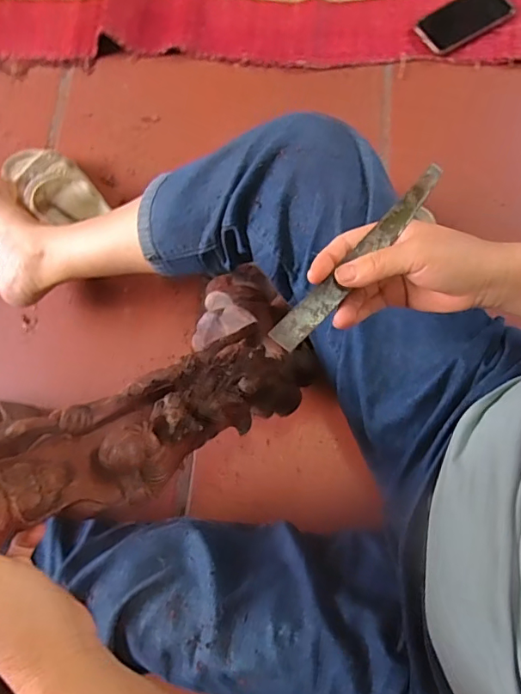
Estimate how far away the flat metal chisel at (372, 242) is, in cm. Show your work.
Edges: (441, 174), (276, 344)
Actual span ≈ 17.1 cm
Apparent span = √((441 − 276)² + (344 − 174)²) = 237 px
Focal length ≈ 480 px
Distance = focal length × actual span ÷ apparent span = 480 × 17.1 ÷ 237 = 34.6 cm
